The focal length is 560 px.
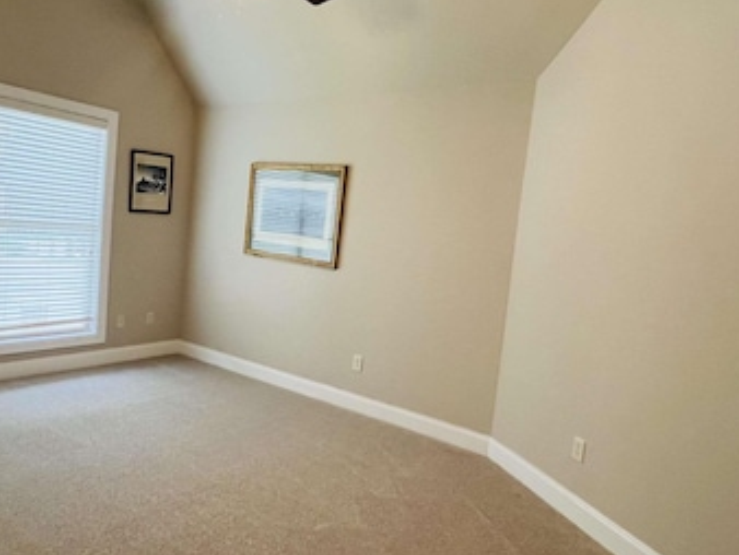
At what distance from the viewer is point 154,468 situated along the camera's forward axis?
2952 mm

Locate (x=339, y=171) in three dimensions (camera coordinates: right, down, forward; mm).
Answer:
(-267, -833, 4402)

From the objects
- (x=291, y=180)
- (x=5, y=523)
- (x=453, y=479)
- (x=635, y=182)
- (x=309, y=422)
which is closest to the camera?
(x=5, y=523)

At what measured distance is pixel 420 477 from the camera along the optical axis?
328 centimetres

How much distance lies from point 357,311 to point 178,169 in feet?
7.58

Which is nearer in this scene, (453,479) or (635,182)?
(635,182)

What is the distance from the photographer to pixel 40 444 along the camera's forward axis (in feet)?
10.0

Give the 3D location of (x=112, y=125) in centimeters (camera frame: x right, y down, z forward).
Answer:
(-221, -129, 456)

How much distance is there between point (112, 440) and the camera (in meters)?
3.24

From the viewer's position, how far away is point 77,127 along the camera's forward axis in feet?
14.4

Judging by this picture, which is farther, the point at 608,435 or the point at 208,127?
the point at 208,127

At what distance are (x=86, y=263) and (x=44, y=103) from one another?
137 centimetres

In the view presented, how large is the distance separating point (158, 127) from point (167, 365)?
219 centimetres

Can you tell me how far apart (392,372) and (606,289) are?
1.79 metres

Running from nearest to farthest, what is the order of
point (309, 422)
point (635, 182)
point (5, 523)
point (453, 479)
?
point (5, 523)
point (635, 182)
point (453, 479)
point (309, 422)

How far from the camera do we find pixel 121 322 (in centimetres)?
492

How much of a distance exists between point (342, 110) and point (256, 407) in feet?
7.86

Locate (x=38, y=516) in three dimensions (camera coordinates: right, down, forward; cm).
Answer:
(-150, 107, 236)

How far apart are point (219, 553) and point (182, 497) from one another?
20.7 inches

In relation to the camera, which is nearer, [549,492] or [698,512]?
[698,512]

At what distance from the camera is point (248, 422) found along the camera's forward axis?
3.80 metres

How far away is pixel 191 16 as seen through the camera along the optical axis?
14.2 ft

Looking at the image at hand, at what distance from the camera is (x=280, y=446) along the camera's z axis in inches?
136
